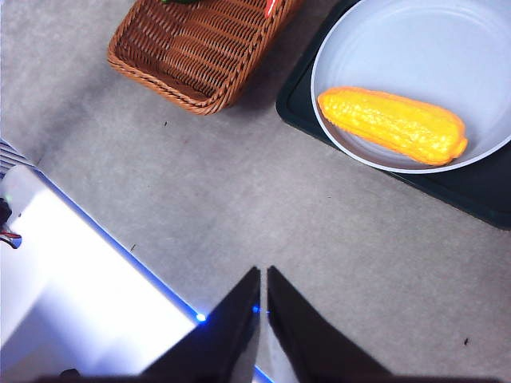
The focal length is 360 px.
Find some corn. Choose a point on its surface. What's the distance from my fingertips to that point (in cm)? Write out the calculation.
Where the fingertips would meet: pixel (264, 276), depth: about 12.3 cm
Corn: pixel (393, 124), depth: about 31.1 cm
Ahead = object depth - fingertip depth = 31.1 - 12.3 = 18.8 cm
Right of the fingertips: about 11.2 cm
Down from the fingertips: about -8.7 cm
Straight-line distance = sqrt(ahead^2 + right^2 + down^2) = sqrt(18.8^2 + 11.2^2 + (-8.7)^2) = 23.5 cm
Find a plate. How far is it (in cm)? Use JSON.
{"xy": [415, 48], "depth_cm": 36.0}
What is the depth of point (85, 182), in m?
0.48
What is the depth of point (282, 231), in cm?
36.5
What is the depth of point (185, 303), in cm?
38.2
